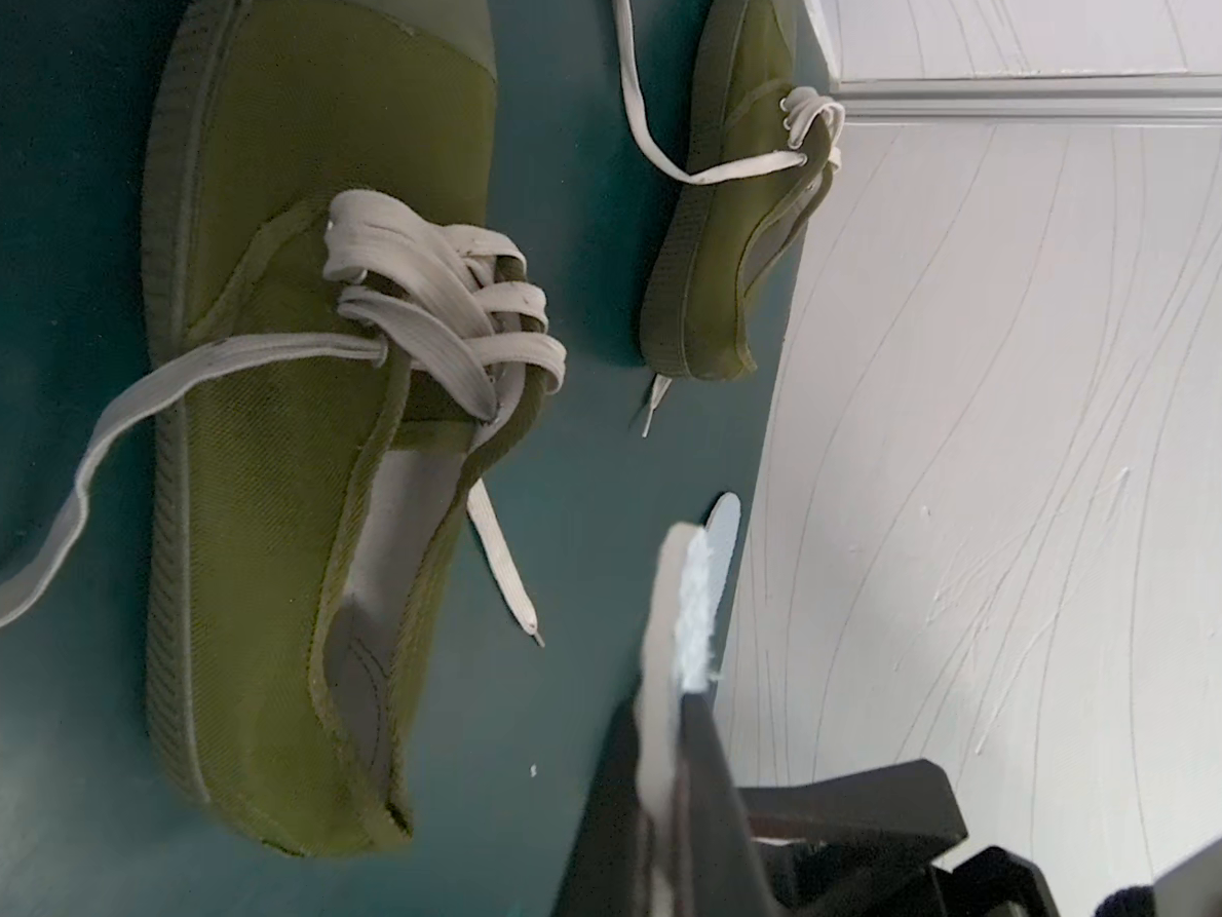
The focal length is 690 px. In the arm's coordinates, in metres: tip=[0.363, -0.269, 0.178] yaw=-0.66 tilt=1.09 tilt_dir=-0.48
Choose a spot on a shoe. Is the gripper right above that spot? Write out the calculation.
Shoe: pixel (313, 397)
Where the gripper would land: (73, 482)
Gap right in the image ~ 0.036 m
Gap up in the image ~ 0.016 m
Image right, in the arm's axes = (cos(yaw), sin(yaw)) = (cos(-0.66), sin(-0.66)) = (0.790, -0.613)
Image up, in the arm's axes = (-sin(yaw), cos(yaw)) = (0.613, 0.790)
Move = gap right * image right + gap up * image up = 0.036 * (0.790, -0.613) + 0.016 * (0.613, 0.790) = (0.038, -0.009) m
New position = tip + move = (0.363, -0.269) + (0.038, -0.009) = (0.401, -0.278) m
Length of the move = sqrt(0.038**2 + (-0.009)**2) = 0.039 m
Lined up (within 0.02 m)? 0.039 >= 0.02, so no
